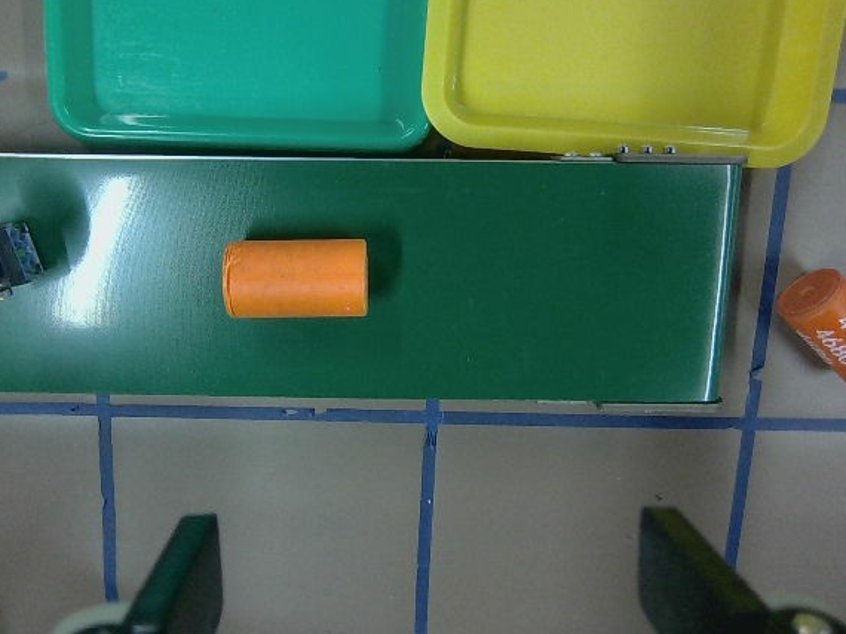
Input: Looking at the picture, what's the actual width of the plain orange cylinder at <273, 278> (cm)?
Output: Roughly 4.3cm.
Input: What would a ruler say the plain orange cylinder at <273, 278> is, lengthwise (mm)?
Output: Roughly 81mm.
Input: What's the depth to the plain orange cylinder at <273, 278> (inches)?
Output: Roughly 15.2in.
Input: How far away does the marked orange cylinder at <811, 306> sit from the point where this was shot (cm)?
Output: Roughly 47.1cm.
